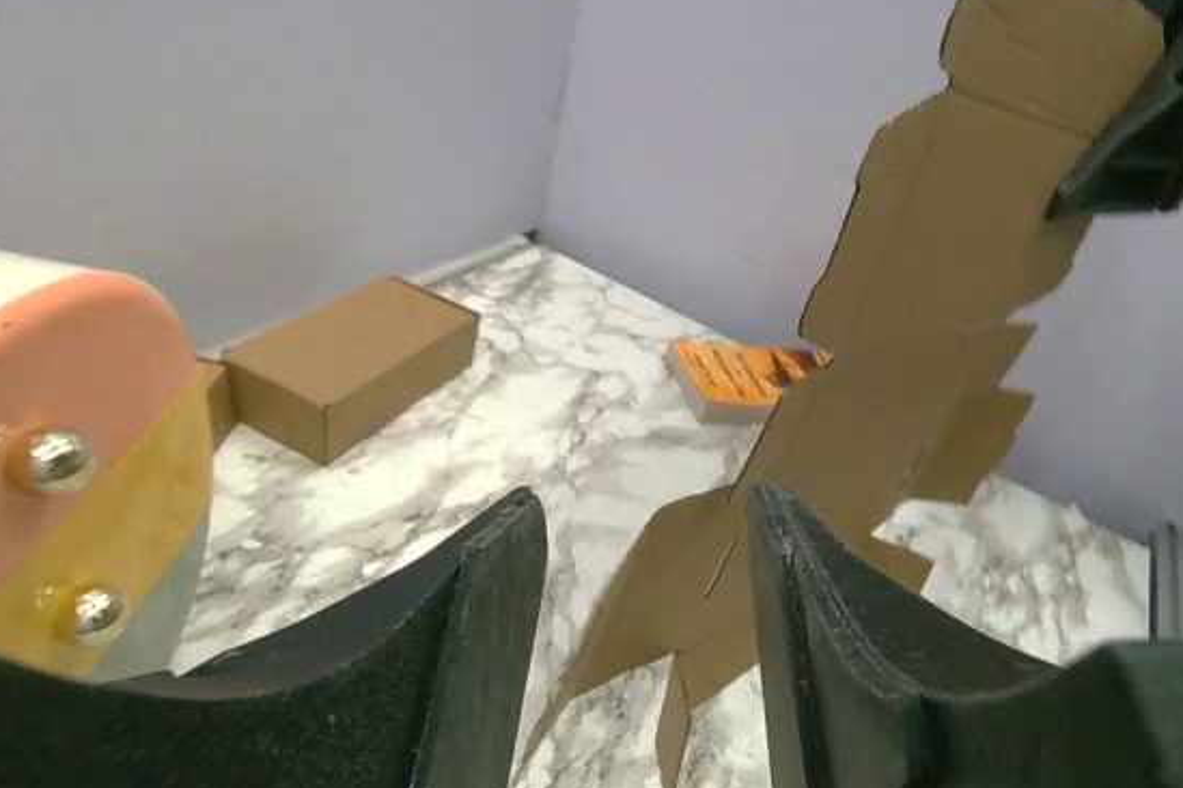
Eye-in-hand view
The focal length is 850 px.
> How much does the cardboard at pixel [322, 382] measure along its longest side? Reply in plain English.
7.7 inches, roughly.
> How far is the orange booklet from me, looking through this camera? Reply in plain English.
That's 31.2 inches.
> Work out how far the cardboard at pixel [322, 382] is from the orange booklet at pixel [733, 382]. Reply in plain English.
14.3 inches
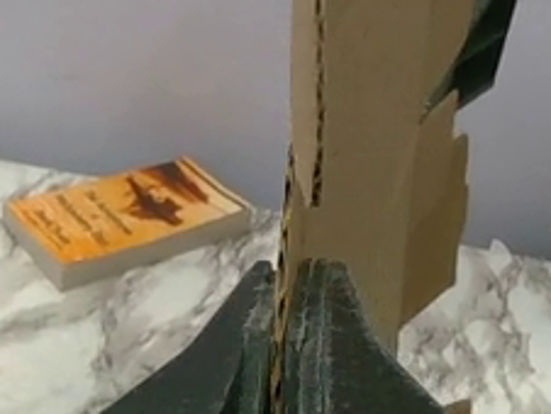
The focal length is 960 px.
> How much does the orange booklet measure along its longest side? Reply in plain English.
7.2 inches, roughly.
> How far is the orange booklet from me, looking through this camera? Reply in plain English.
That's 30.2 inches.
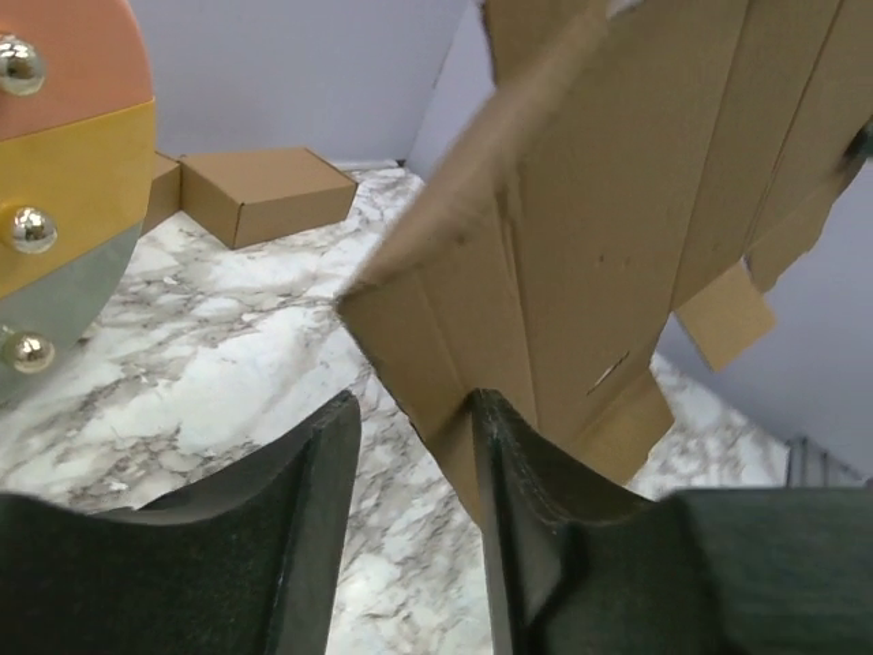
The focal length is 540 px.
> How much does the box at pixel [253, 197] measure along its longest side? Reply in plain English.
7.6 inches, roughly.
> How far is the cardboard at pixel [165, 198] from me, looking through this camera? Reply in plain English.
That's 19.9 inches.
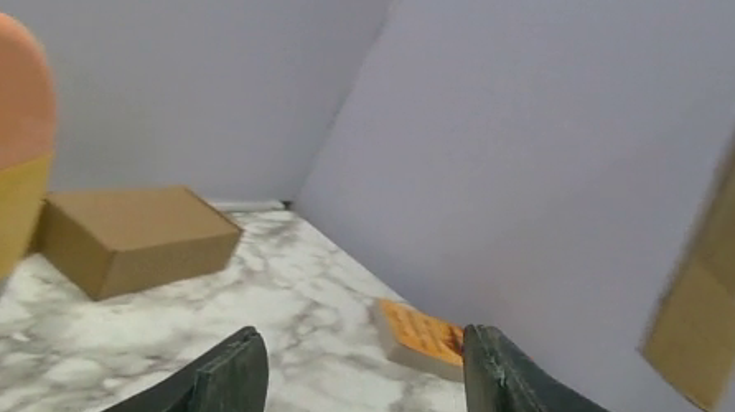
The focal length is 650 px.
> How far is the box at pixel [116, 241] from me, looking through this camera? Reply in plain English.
That's 21.7 inches.
